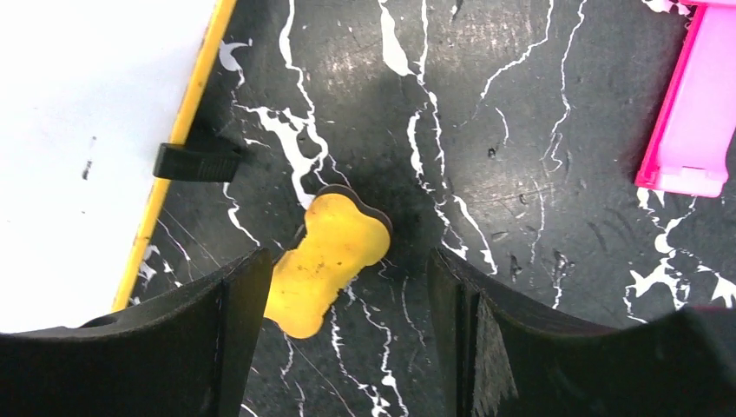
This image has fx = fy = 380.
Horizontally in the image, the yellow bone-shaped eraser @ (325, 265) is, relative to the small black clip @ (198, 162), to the right.
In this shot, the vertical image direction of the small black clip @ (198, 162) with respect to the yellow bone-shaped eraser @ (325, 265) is up.
